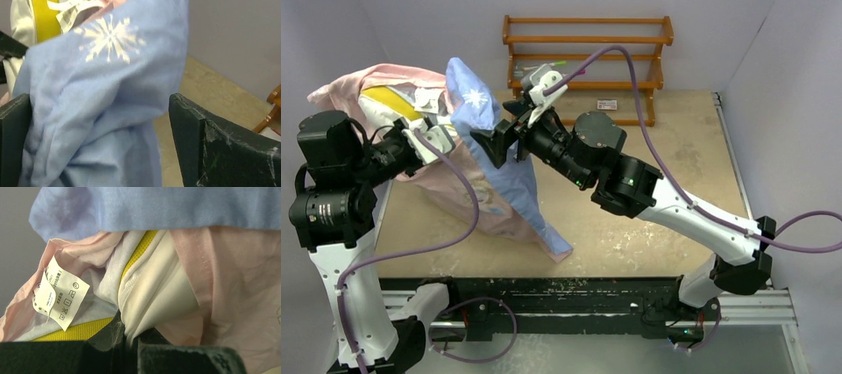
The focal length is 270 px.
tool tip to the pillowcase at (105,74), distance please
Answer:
Around 2.4 centimetres to the pillowcase at (105,74).
